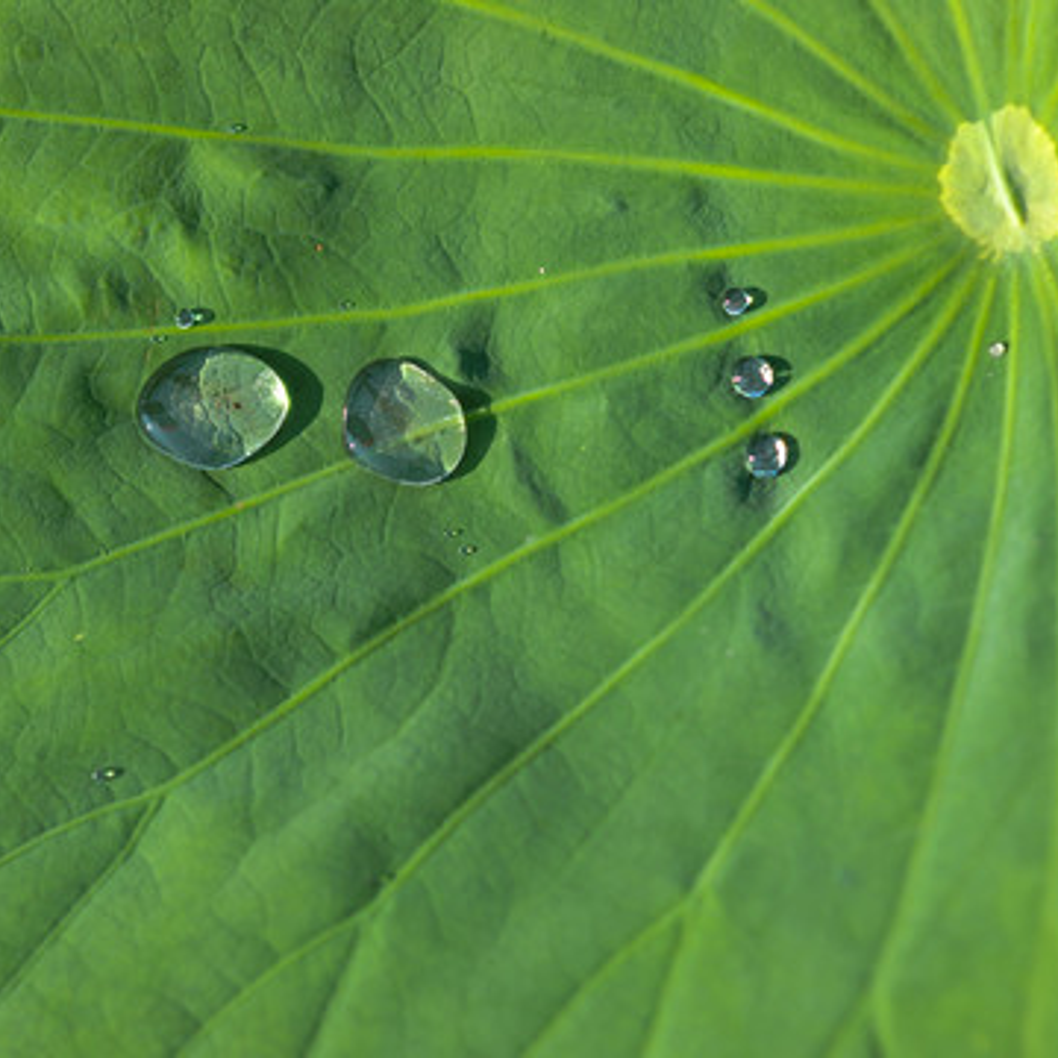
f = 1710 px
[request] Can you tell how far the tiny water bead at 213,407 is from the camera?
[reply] Roughly 16.9 centimeters from the viewpoint.
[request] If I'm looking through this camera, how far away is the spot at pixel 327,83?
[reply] Maybe 17.2 centimeters.
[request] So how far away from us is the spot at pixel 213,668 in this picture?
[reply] It's about 16.9 centimeters away.
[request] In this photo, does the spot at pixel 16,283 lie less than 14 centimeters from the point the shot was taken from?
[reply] no
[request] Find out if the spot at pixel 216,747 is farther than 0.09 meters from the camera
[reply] yes
